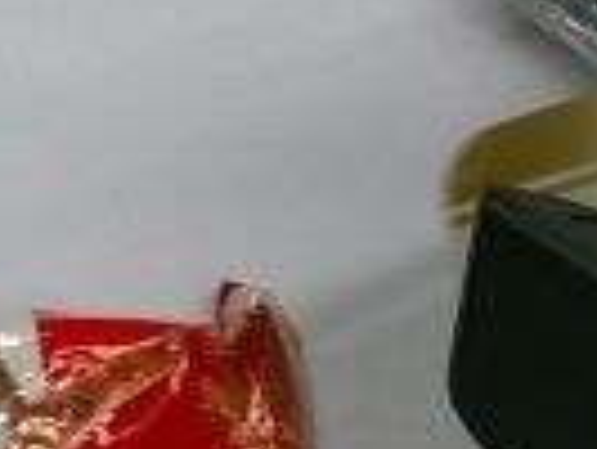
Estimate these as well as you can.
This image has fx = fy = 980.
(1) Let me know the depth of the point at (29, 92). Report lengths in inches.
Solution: 9.9
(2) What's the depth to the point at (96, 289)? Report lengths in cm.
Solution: 21.5
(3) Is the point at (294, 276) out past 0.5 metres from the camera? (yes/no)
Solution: No
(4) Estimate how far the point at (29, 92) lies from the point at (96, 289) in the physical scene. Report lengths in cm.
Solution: 6.7
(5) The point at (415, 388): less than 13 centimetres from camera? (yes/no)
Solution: No
